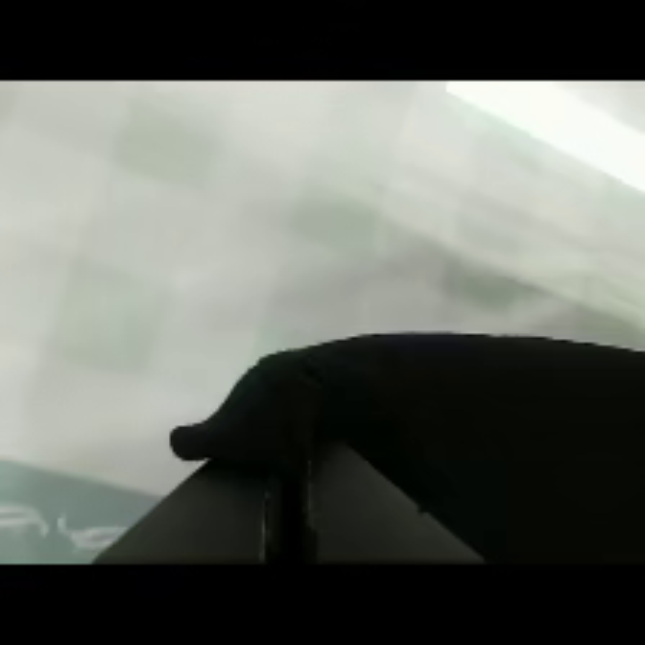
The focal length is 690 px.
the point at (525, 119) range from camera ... 340 mm
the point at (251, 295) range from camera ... 285 mm
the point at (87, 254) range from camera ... 262 mm
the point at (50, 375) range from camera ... 254 mm
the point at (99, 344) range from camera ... 261 mm
